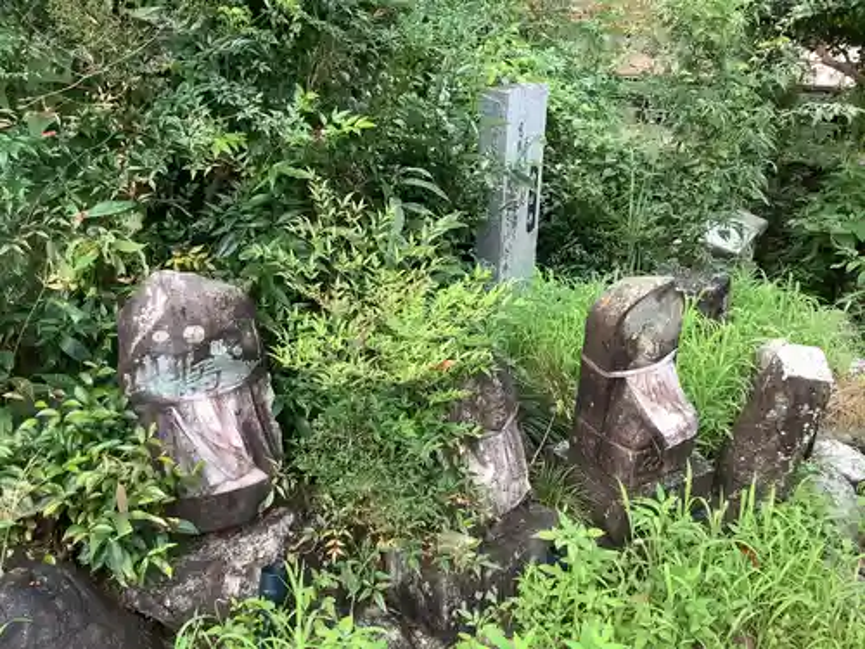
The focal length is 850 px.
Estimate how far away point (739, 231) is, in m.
4.430
